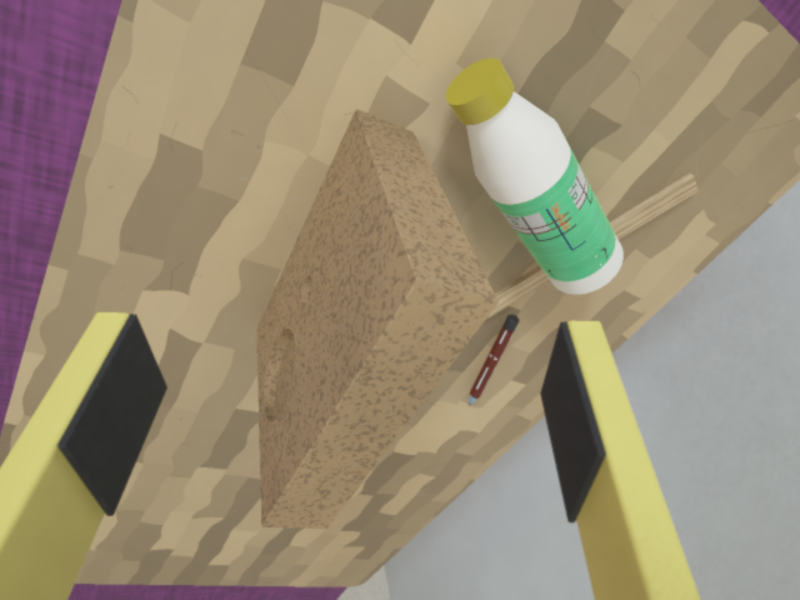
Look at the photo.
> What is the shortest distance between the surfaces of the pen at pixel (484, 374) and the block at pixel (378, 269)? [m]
0.134 meters
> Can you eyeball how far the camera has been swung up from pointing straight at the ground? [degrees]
44 degrees
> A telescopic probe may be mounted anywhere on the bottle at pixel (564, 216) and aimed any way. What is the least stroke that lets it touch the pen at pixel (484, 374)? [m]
0.051 meters
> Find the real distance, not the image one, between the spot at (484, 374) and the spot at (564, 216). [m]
0.181 meters
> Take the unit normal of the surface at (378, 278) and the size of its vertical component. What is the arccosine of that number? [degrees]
90 degrees
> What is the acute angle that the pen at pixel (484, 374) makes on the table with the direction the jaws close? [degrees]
76 degrees
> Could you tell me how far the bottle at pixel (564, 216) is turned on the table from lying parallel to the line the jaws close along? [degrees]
54 degrees
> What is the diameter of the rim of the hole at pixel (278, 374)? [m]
0.051 meters
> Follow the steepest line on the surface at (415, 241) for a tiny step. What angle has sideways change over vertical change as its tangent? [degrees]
0 degrees
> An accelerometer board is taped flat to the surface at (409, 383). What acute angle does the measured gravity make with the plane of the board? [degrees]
90 degrees
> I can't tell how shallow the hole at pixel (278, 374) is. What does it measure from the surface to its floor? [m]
0.007 meters
